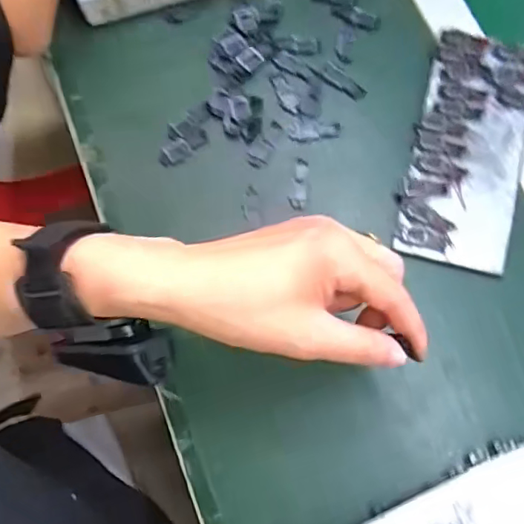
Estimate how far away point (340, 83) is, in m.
0.408
